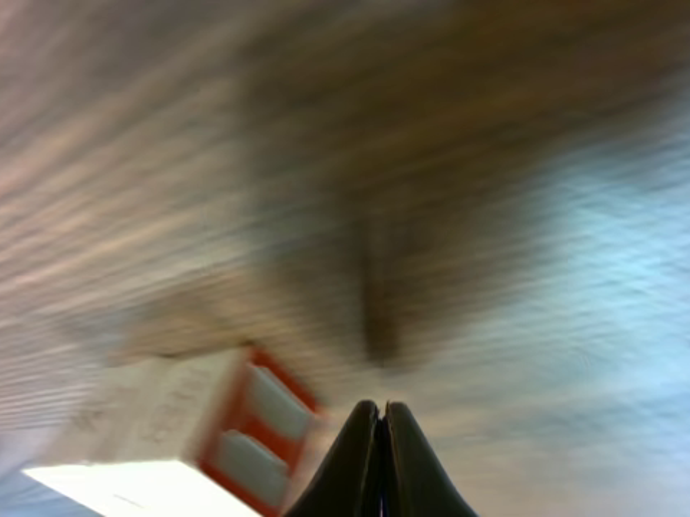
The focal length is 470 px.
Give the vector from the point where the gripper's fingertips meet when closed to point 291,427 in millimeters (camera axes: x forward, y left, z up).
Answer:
(17, 20, -5)

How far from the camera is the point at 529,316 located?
0.264ft

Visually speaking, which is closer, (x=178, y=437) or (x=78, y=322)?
(x=178, y=437)

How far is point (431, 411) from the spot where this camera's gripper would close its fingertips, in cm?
2.0

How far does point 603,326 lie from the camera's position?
7.7cm

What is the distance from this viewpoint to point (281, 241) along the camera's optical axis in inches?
3.37

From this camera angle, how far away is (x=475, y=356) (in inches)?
3.61

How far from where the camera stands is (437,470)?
6.5cm

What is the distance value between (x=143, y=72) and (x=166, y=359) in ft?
0.259

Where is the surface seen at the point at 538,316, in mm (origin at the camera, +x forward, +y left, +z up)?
(80, -34, -10)

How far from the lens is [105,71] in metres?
0.072

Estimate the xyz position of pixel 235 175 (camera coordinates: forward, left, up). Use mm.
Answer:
(78, 18, 14)

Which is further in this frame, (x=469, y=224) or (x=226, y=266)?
(x=226, y=266)

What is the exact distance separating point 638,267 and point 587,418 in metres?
0.043

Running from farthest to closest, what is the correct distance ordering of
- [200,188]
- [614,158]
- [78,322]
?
[78,322] > [200,188] > [614,158]

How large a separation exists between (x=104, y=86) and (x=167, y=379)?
0.070m

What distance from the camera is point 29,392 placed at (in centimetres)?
17.2

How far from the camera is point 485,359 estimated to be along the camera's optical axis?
9.1 centimetres

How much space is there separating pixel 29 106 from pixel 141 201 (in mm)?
22

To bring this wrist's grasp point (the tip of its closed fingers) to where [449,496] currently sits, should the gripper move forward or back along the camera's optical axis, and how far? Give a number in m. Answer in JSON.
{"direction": "back", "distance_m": 0.037}

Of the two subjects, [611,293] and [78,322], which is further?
[78,322]

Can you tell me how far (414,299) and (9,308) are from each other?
0.114m

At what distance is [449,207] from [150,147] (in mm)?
50

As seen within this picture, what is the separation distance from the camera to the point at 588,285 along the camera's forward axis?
0.072 metres

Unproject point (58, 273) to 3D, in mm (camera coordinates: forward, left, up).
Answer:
(114, 67, -4)

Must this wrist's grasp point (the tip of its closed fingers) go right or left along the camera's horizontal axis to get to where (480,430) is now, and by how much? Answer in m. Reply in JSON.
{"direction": "right", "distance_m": 0.026}

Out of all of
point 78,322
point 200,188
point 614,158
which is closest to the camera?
point 614,158
